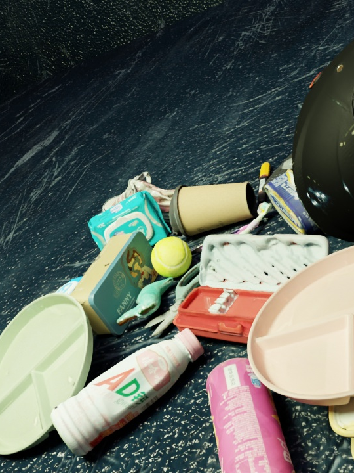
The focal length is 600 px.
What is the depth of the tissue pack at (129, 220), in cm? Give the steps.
Edges: (97, 245), (160, 209)
Physical span across the view ≈ 13.2 cm
Span in pixels = sqrt((160 - 97)^2 + (245 - 209)^2) = 73 px
Depth = focal length * physical span / span in pixels = 600 * 13.2 / 73 = 108.5 cm
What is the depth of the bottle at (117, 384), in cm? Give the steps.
Edges: (60, 437), (196, 337)
Physical span across the view ≈ 21.1 cm
Span in pixels = sqrt((196 - 60)^2 + (437 - 337)^2) = 169 px
Depth = focal length * physical span / span in pixels = 600 * 21.1 / 169 = 74.9 cm
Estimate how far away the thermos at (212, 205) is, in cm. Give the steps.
Edges: (169, 212), (257, 206)
Physical span across the view ≈ 15.1 cm
Span in pixels = sqrt((257 - 169)^2 + (212 - 206)^2) = 88 px
Depth = focal length * physical span / span in pixels = 600 * 15.1 / 88 = 103.0 cm
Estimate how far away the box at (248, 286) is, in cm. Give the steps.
Edges: (174, 324), (327, 239)
Physical span across the view ≈ 22.9 cm
Span in pixels = sqrt((327 - 174)^2 + (324 - 239)^2) = 175 px
Depth = focal length * physical span / span in pixels = 600 * 22.9 / 175 = 78.5 cm
